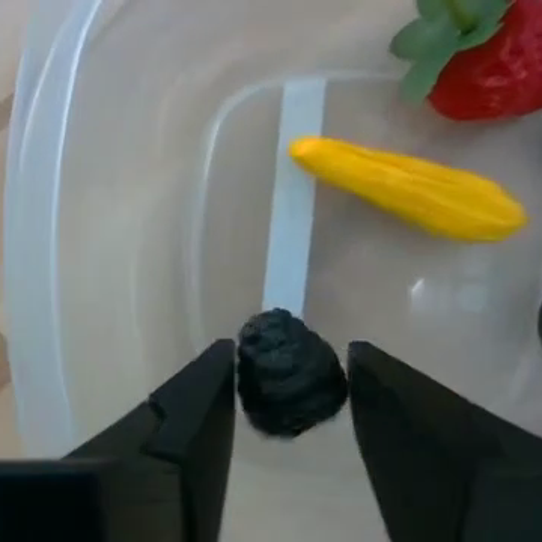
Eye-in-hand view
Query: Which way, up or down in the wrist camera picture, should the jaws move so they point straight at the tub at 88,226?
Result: Going by the hand-eye camera, the hand must shift toward the tub at 88,226 up.
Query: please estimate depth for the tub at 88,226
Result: From where the picture was taken, the tub at 88,226 is about 166 mm away.
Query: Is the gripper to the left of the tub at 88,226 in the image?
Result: no
